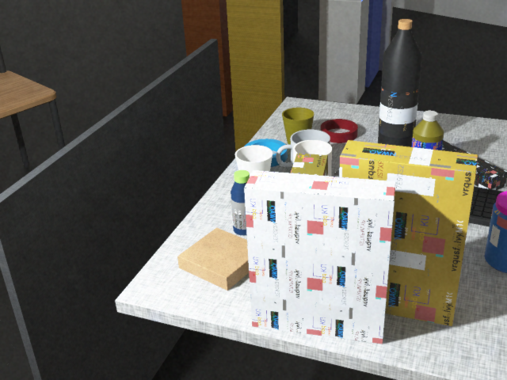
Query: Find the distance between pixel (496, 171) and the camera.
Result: Close to 1.39 m.
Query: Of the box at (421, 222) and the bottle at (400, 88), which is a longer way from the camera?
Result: The bottle is farther.
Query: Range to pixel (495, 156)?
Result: I'd estimate 1.53 m.
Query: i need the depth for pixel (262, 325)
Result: Roughly 1.05 m.
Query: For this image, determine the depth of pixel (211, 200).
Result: I'd say 1.41 m.
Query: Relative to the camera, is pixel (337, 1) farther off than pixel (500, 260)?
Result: Yes.
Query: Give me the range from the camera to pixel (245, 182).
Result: Maybe 1.23 m.
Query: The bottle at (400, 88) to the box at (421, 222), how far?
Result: My estimate is 0.60 m.
